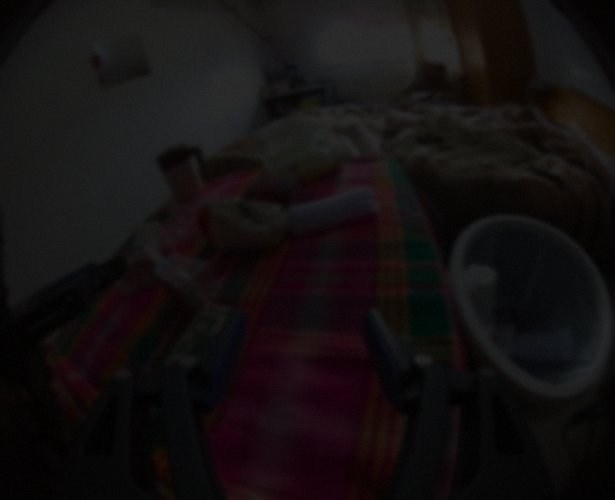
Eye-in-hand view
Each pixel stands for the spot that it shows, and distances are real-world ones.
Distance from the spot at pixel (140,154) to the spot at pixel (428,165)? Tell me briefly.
roughly 146.9 cm
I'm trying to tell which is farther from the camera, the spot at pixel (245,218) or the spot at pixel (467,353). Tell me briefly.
The spot at pixel (245,218), by depth.
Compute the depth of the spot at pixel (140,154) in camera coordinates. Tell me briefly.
Its depth is about 108.9 cm.
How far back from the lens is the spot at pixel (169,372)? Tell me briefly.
6.6 cm from the camera.
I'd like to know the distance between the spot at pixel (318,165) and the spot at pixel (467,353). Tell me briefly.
Around 35.5 cm, point to point.
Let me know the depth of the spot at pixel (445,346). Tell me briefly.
The spot at pixel (445,346) sits about 14.2 cm away.
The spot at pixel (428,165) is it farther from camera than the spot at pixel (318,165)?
Yep
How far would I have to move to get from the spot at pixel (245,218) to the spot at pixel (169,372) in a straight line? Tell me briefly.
About 21.4 cm, straight-line.
